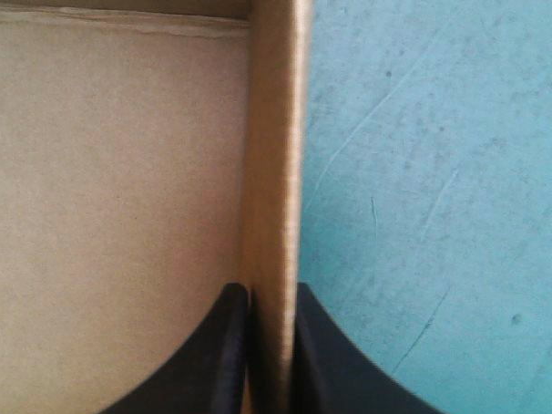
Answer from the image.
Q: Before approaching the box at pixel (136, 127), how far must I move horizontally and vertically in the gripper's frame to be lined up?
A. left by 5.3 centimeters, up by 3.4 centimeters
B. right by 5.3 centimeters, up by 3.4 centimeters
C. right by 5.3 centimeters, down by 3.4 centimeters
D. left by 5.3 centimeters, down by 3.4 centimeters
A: A. left by 5.3 centimeters, up by 3.4 centimeters
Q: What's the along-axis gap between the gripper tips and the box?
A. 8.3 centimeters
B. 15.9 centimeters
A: A. 8.3 centimeters
